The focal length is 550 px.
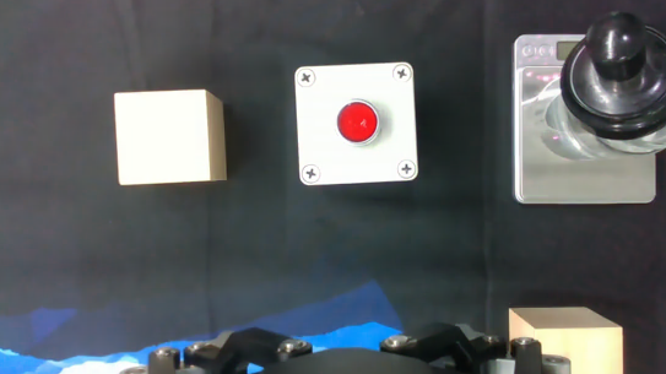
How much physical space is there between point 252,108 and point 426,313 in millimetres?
204

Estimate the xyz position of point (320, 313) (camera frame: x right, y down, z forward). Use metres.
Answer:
(-0.009, 0.096, 0.422)

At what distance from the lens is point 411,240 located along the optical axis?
419 mm

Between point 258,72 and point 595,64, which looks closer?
point 595,64

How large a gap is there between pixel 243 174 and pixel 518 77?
0.716 ft

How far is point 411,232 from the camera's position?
419mm

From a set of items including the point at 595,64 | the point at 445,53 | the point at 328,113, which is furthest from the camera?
the point at 445,53

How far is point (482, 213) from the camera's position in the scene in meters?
0.418

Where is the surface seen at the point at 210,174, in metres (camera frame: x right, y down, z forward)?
(-0.080, -0.008, 0.366)

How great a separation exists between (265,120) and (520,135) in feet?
0.628

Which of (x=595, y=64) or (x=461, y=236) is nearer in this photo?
(x=595, y=64)

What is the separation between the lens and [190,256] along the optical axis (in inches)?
16.70

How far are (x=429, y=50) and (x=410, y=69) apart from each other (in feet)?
0.292

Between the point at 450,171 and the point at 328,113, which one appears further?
the point at 450,171

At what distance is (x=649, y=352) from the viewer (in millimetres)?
416

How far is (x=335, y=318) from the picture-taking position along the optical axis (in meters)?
0.422

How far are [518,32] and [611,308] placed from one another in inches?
8.70

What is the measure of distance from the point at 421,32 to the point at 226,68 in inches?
5.92

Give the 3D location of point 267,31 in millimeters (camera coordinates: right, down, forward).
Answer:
(-49, -118, 420)

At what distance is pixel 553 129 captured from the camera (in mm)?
383

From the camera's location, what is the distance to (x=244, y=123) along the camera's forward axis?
0.422 m

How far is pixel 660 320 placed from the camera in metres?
0.415

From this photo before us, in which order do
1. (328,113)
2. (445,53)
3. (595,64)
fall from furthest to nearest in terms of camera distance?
(445,53), (328,113), (595,64)
